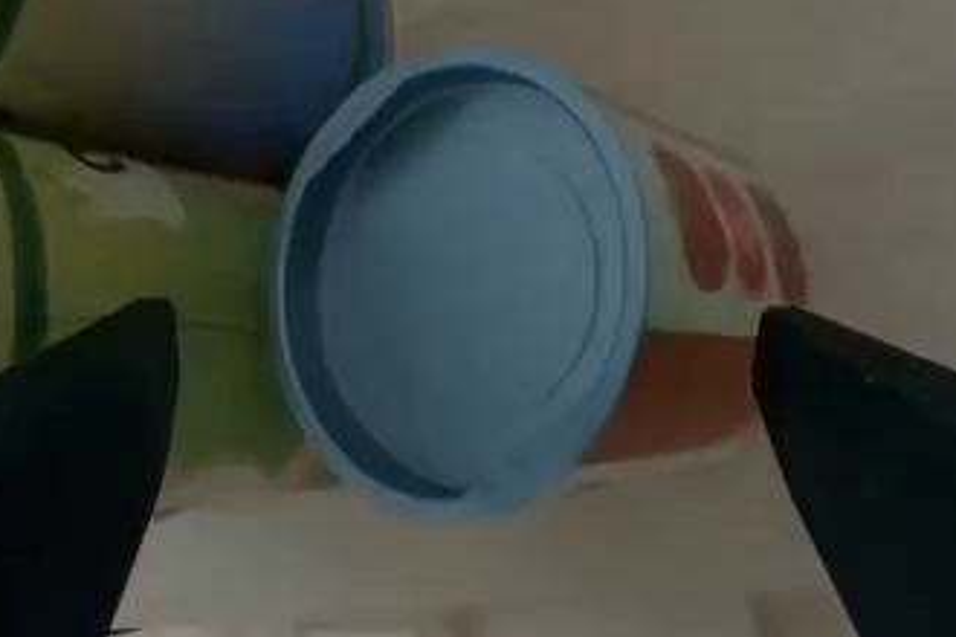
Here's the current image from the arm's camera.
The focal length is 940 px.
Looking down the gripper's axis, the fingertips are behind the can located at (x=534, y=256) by 0.8 in.
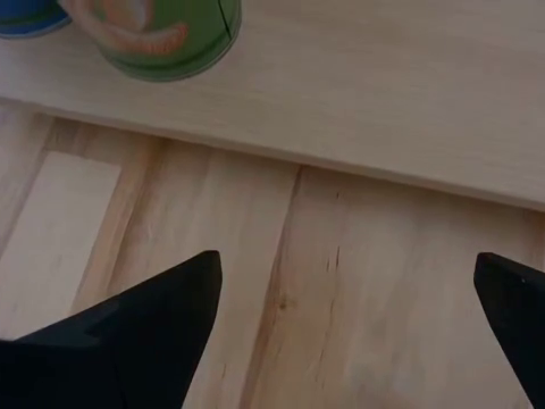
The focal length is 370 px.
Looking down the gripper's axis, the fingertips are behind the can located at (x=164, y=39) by 2.4 in.
